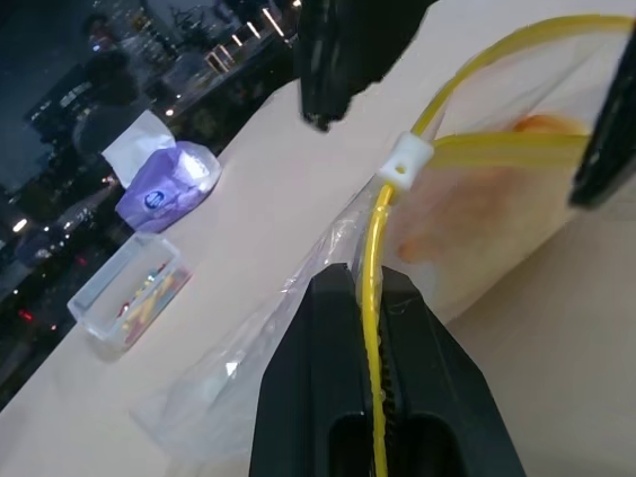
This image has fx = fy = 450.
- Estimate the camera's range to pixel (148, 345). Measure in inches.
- Around 14.8 inches.
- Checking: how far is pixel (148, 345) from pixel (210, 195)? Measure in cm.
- ~25.5 centimeters
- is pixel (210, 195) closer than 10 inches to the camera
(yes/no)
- no
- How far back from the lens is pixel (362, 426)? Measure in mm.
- Its depth is about 58 millimeters.
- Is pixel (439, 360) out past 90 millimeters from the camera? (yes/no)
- no
